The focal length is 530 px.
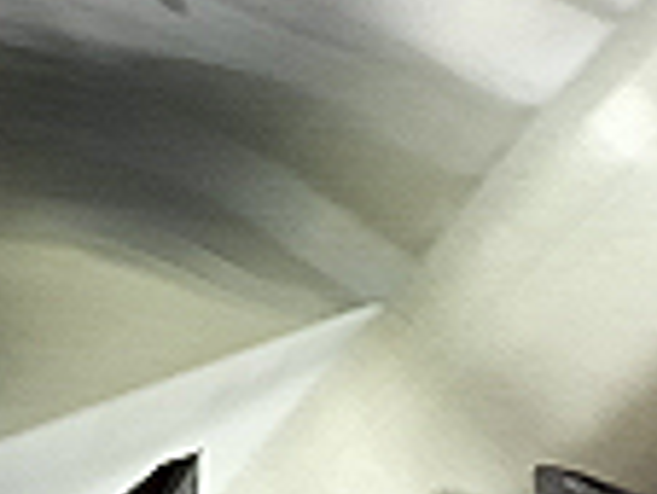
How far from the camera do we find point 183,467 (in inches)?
4.52

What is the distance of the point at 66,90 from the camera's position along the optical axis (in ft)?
0.65

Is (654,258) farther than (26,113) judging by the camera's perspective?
Yes

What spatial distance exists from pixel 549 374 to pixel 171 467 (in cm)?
83.6

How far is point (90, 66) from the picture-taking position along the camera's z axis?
0.20 m

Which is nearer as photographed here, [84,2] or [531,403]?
[84,2]

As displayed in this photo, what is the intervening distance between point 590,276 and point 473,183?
0.23 meters

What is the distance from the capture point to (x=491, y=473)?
2.916 ft

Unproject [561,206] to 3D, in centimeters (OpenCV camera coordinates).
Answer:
(35.6, -6.3, 82.5)

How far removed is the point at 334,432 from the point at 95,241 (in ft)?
2.78

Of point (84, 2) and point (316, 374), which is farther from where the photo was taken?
point (316, 374)

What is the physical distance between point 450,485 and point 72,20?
3.075 ft

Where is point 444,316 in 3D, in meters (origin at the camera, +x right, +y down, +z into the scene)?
(0.195, 0.118, 0.900)

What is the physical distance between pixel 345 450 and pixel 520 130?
0.65m

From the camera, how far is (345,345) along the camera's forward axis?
3.004 feet

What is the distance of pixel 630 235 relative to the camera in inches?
31.23

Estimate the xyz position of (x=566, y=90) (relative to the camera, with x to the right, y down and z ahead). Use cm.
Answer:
(35.8, -23.7, 80.6)

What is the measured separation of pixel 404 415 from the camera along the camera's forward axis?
0.95 metres

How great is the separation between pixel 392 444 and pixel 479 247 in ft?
1.28

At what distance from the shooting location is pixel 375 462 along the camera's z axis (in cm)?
97.8

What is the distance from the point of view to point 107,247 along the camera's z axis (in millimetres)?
274
